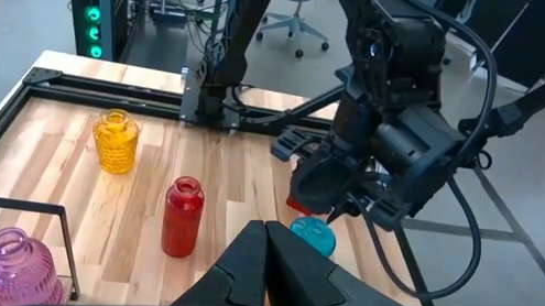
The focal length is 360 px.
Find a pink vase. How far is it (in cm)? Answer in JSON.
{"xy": [19, 275], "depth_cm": 32.6}
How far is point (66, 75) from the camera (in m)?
0.758
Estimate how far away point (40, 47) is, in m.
2.394
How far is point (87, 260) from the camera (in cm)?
49.8
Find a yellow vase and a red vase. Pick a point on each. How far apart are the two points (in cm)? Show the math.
Yellow vase: pixel (115, 128), depth ≈ 57.4 cm
Red vase: pixel (185, 194), depth ≈ 45.7 cm
Offset in the image plane ≈ 16.4 cm
Depth offset = 57.4 − 45.7 = 11.7 cm
Distance = √(offset in the image plane² + depth offset²) = √(16.4² + 11.7²) = 20.1 cm
